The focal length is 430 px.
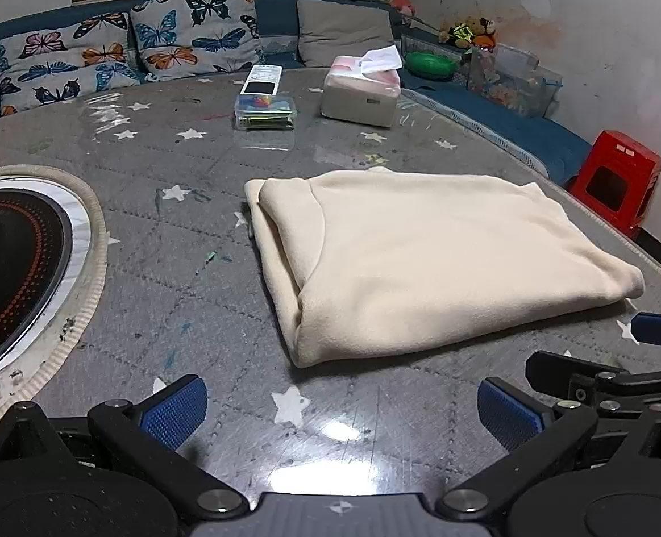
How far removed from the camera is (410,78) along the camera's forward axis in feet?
6.433

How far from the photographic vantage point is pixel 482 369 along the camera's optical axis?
21.9 cm

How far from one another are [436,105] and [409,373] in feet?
5.424

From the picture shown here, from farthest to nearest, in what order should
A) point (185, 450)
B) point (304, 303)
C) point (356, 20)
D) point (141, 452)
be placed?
point (356, 20)
point (304, 303)
point (185, 450)
point (141, 452)

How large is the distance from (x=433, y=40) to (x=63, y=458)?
2584 millimetres

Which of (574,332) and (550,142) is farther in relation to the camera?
(550,142)

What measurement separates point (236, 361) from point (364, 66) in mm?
402

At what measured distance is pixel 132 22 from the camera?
1.497 meters

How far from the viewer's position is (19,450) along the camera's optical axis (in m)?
0.072

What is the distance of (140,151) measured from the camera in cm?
36.2

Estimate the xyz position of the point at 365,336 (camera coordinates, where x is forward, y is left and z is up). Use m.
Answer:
(0.202, -0.017, -0.033)

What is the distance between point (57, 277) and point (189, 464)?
221 mm

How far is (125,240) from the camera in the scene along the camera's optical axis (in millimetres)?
262

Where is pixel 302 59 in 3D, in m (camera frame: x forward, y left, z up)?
(2.037, 0.152, 1.095)

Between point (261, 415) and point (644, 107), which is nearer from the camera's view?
point (261, 415)

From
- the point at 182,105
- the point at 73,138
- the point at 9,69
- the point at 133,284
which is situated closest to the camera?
the point at 133,284

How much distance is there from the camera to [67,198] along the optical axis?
29.9 cm

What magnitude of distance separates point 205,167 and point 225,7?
1.785 meters

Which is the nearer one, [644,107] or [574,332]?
[574,332]

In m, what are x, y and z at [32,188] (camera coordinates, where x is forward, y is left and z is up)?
(0.305, 0.266, 0.072)

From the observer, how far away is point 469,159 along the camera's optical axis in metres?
0.447

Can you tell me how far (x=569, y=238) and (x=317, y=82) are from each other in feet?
1.454

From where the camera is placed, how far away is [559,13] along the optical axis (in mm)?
1626
